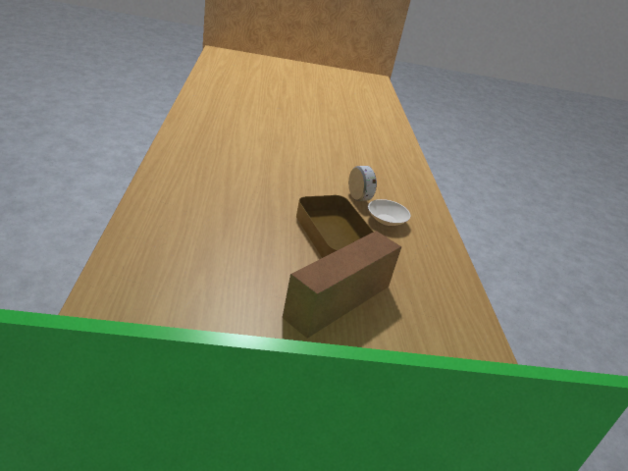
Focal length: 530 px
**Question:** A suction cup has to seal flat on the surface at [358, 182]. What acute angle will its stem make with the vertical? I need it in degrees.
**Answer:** 89°.

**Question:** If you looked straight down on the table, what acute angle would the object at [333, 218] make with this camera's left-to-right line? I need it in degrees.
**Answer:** 68°.

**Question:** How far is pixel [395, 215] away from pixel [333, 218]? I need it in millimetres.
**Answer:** 159 mm.

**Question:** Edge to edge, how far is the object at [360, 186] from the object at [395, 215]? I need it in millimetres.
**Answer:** 14 mm.

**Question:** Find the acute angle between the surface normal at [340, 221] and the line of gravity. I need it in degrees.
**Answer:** 0°.

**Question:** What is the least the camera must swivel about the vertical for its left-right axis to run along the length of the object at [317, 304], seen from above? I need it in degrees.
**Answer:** 47°.

